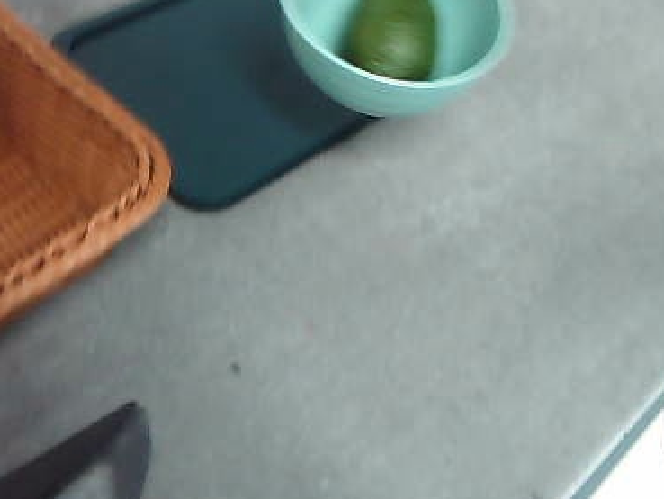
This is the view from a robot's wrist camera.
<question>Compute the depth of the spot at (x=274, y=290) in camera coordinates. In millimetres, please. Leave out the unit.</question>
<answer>438</answer>
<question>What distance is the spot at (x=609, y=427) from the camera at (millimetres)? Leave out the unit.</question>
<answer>407</answer>
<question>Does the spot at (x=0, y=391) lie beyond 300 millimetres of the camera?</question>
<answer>Yes.</answer>
